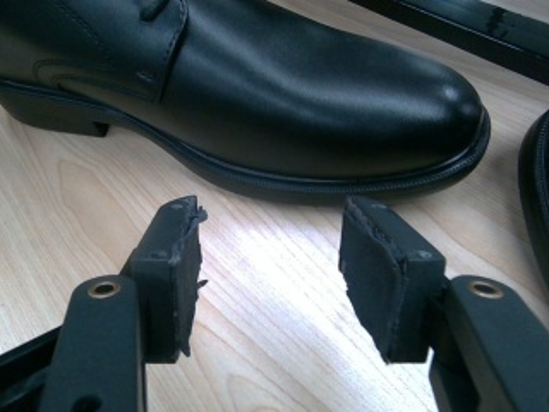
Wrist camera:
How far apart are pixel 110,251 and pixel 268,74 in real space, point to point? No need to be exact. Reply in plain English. Looks like 0.11 meters.
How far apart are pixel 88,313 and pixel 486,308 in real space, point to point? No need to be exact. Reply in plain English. Looks like 0.07 meters.
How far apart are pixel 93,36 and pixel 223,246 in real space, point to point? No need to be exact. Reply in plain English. Looks like 0.11 meters.
